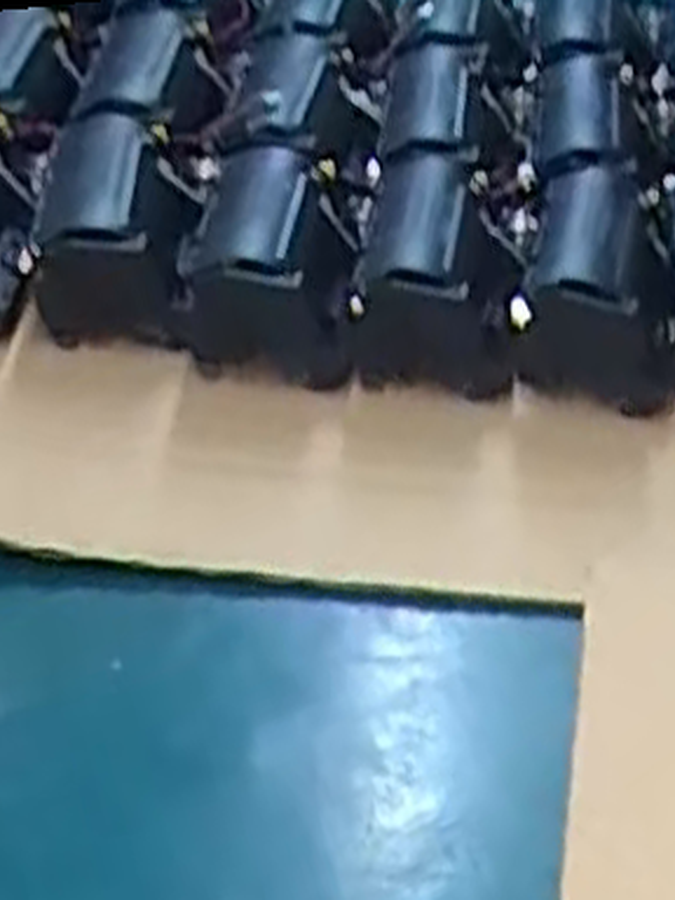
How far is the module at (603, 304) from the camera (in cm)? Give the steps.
Endpoints: (600, 164), (596, 399)
Physical size ≈ 7.1 cm
Apparent size = √((600 - 596)² + (399 - 164)²) = 235 px
Focal length ≈ 1550 px
Distance from the camera = focal length × physical size / apparent size = 1550 × 7.1 / 235 = 46.8 cm
